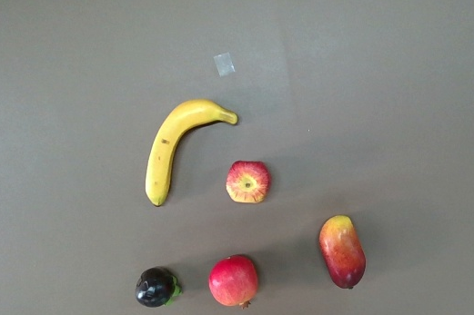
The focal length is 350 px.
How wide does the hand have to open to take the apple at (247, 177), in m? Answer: ~0.063 m
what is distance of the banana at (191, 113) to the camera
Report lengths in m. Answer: ~0.513 m
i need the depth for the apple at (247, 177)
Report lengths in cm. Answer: ~51.0 cm
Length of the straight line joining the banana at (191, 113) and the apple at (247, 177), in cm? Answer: ~12.5 cm
